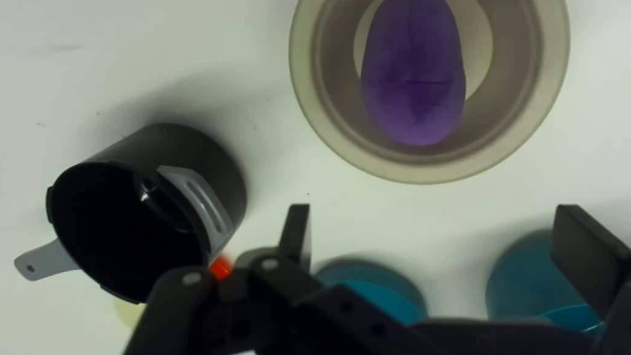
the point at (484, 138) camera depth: 265 mm
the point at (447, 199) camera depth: 334 mm
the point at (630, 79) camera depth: 267 mm
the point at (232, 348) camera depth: 119 mm
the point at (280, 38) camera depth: 302 mm
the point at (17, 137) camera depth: 394 mm
